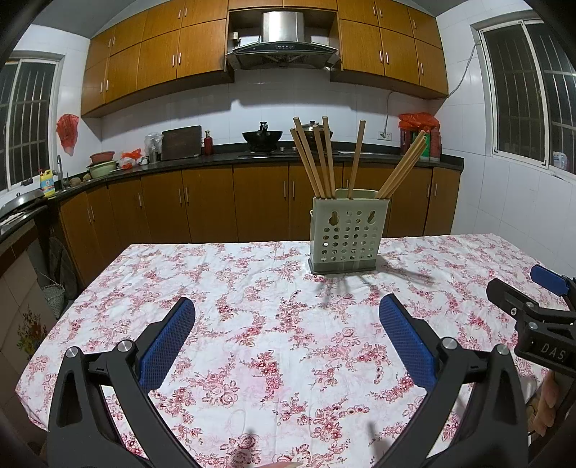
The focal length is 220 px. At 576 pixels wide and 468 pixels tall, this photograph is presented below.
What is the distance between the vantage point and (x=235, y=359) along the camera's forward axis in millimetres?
230

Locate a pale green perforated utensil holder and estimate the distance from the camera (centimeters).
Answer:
[347,233], 37.4 centimeters

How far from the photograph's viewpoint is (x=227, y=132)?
184.0 centimetres

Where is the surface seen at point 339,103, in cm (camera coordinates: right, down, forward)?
(48.4, -122.3, 178.4)

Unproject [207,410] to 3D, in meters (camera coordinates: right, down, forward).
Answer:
(-0.081, 0.179, 0.162)

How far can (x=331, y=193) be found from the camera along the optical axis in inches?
13.26

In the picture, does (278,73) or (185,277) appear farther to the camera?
(278,73)

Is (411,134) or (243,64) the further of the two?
(411,134)

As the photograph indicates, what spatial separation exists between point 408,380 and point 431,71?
2351 millimetres

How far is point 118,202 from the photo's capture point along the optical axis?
1.451m

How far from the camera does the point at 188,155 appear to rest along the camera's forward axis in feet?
5.985

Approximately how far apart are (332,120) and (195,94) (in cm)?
133.1

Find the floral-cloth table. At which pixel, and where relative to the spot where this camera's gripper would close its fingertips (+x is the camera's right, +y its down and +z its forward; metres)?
(252, 324), offset (-0.048, 0.090, 0.157)

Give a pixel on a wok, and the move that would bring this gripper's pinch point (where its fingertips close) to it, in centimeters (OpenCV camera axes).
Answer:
[262, 138], offset (-18.6, -73.7, 139.5)

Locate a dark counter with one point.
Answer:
(252,158)

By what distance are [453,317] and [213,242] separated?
161.1 cm

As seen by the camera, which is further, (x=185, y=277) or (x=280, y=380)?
(x=185, y=277)

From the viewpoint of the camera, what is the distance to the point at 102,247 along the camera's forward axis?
1326 millimetres

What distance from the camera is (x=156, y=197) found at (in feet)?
4.812

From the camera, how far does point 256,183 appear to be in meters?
1.486

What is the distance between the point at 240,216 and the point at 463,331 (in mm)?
1495
